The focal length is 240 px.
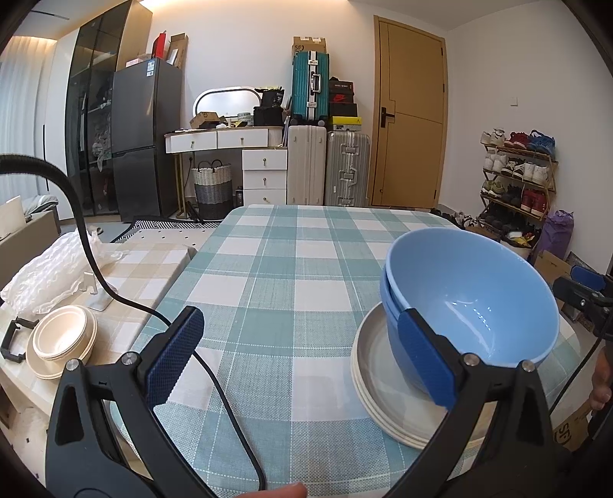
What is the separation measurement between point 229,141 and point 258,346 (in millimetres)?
2046

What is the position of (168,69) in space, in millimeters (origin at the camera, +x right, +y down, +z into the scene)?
(-1210, -1577, 1515)

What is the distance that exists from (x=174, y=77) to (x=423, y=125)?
267.9cm

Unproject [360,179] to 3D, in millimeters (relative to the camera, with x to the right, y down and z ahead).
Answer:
(550, -518, 1976)

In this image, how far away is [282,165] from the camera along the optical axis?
195.7 cm

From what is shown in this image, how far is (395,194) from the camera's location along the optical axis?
8.101ft

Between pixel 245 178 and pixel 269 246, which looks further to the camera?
pixel 245 178

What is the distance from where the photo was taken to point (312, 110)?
1.851 meters

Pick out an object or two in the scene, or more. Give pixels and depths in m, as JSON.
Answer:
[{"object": "table", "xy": [291, 268], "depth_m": 0.435}]

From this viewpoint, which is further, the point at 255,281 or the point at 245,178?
the point at 245,178

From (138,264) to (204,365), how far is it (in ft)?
1.768

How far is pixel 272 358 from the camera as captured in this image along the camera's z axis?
24.5 centimetres

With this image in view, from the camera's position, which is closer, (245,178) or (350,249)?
(350,249)

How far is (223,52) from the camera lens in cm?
170.7

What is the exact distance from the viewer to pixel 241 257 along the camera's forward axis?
0.468 m

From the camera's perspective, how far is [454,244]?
243 millimetres

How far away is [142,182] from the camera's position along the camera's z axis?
1.734 m

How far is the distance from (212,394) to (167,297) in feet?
0.644
